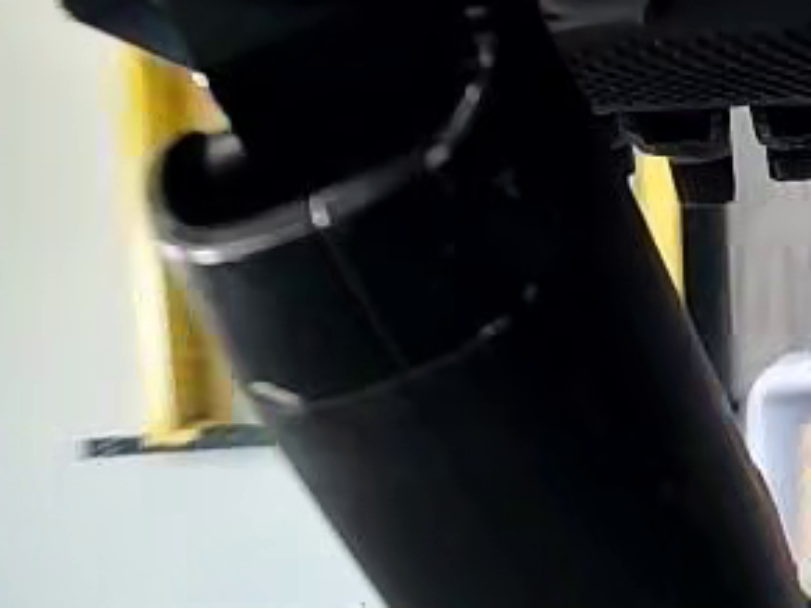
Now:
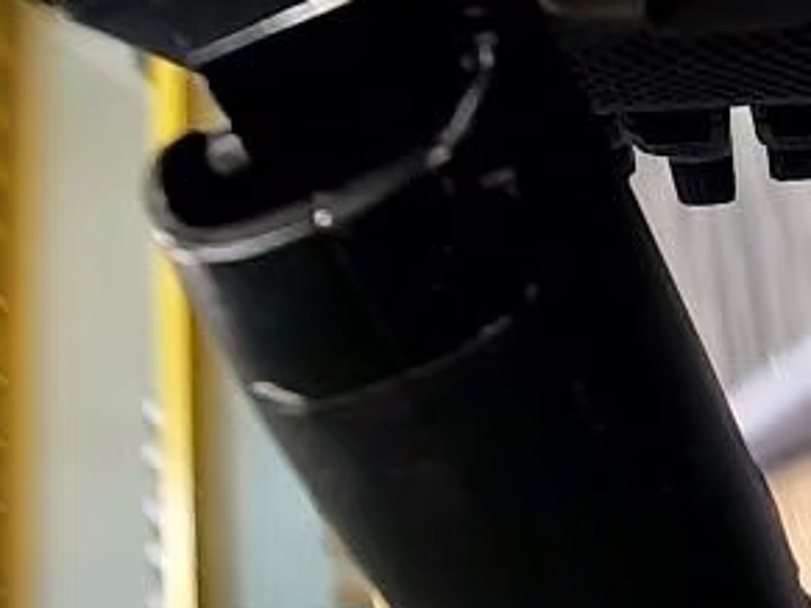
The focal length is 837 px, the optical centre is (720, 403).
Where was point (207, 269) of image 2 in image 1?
on the gripper
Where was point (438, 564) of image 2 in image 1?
on the gripper
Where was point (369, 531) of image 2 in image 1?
on the gripper
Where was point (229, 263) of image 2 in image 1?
on the gripper
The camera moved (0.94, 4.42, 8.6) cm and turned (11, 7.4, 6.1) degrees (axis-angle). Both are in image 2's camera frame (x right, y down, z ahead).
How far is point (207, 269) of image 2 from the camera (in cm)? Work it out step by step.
Same point in image 1: it moves with the camera, so can't triangulate
Depth by eye ≈ 5.2 cm
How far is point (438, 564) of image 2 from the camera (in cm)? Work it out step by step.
Same point in image 1: it moves with the camera, so can't triangulate
Depth by eye ≈ 6.3 cm
